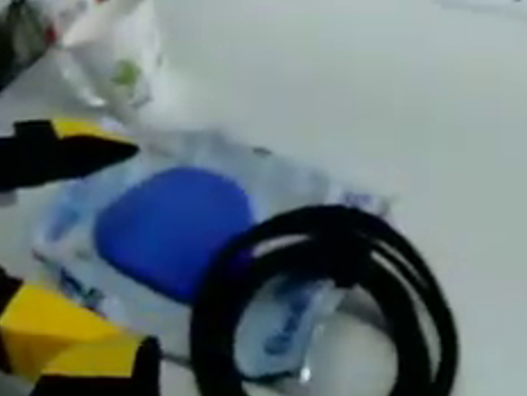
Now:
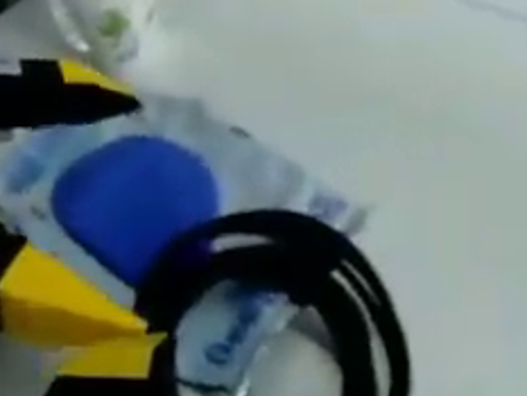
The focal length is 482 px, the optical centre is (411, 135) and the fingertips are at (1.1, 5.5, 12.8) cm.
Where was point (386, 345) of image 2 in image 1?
[430, 310]
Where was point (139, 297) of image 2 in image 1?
[194, 311]
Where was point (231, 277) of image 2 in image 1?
[277, 274]
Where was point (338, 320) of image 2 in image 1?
[384, 294]
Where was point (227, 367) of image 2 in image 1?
[287, 355]
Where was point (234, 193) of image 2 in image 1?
[267, 204]
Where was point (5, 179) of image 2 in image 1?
[45, 229]
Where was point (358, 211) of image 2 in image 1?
[384, 201]
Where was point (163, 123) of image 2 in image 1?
[190, 154]
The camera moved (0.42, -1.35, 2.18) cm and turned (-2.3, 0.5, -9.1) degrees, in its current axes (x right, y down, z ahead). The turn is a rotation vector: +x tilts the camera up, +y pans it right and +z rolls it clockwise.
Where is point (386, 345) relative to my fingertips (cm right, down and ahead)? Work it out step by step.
Same point in image 1: (430, 310)
Lens distortion: too large to triangulate
Estimated depth ≈ 15.3 cm
Right of the camera ≈ -0.9 cm
Down from the camera ≈ 7.2 cm
Offset = (right, down, depth) - fingertips = (-0.9, 7.2, 15.3) - (1.1, 5.5, 12.8) = (-2.0, 1.7, 2.5) cm
Between the fingers? no
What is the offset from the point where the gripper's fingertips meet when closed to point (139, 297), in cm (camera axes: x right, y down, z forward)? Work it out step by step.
Same point in image 1: (194, 311)
Lens distortion: too large to triangulate
Estimated depth ≈ 16.2 cm
Right of the camera ≈ -10.9 cm
Down from the camera ≈ 6.5 cm
Offset = (right, down, depth) - fingertips = (-10.9, 6.5, 16.2) - (1.1, 5.5, 12.8) = (-12.0, 1.0, 3.4) cm
Between the fingers? no
